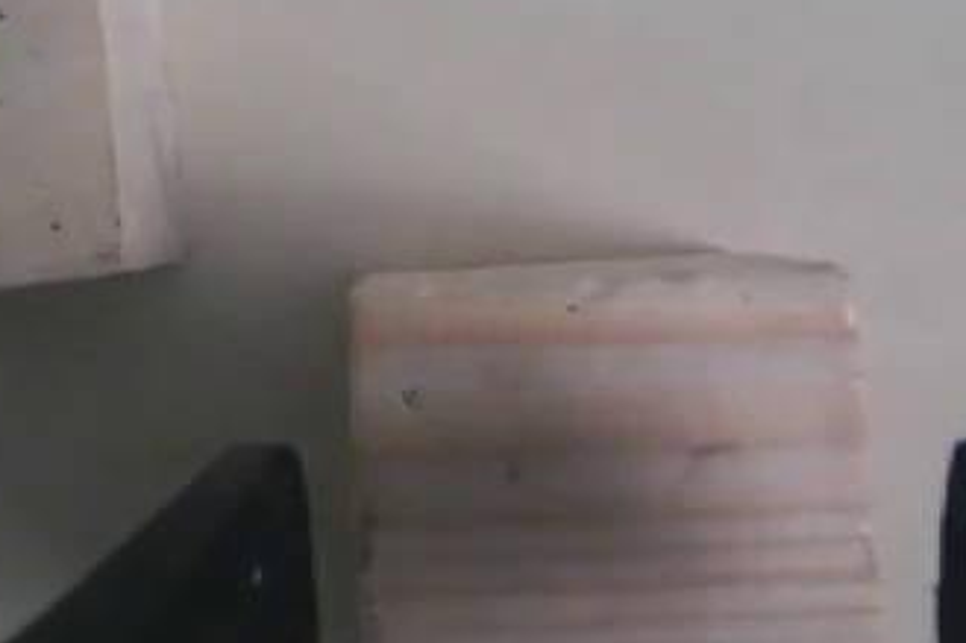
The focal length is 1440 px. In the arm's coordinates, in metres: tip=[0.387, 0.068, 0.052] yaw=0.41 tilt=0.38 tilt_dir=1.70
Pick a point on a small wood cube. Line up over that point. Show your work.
Small wood cube: pixel (623, 591)
Going straight down, the gripper lands at: (602, 503)
Offset right in the picture: about 0.002 m
Offset up in the picture: about -0.008 m
Picture right, in the arm's axes = (cos(yaw), sin(yaw)) = (cos(0.41), sin(0.41)) = (0.917, 0.399)
Picture up, in the arm's axes = (-sin(yaw), cos(yaw)) = (-0.399, 0.917)
Move = offset right * picture right + offset up * picture up = 0.002 * (0.917, 0.399) + (-0.008) * (-0.399, 0.917) = (0.005, -0.007) m
Goal = tip + move = (0.387, 0.068) + (0.005, -0.007) = (0.392, 0.061) m
Distance to move = sqrt(0.005^2 + (-0.007)^2) = 0.009 m
Lined up already (within 0.02 m)? 0.009 < 0.02, so yes
